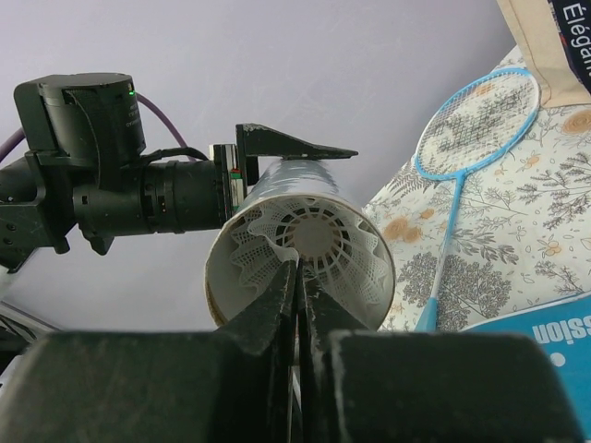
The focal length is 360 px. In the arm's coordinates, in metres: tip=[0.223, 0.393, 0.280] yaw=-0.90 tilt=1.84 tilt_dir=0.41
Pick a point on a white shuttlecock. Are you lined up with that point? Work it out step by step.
White shuttlecock: pixel (319, 235)
Spot straight below the gripper: (294, 272)
Error right in the image ≈ 0.015 m
Error up in the image ≈ 0.012 m
Image right, in the arm's axes = (cos(yaw), sin(yaw)) = (cos(-0.90), sin(-0.90)) = (0.622, -0.783)
Image up, in the arm's axes = (-sin(yaw), cos(yaw)) = (0.783, 0.622)
Move = error right × image right + error up × image up = 0.015 × (0.622, -0.783) + 0.012 × (0.783, 0.622) = (0.019, -0.004) m
Target = tip + move = (0.223, 0.393) + (0.019, -0.004) = (0.242, 0.389) m
Length of the move = √(0.019² + (-0.004)²) = 0.019 m
Lined up (within 0.02 m)? 0.019 < 0.02, so yes
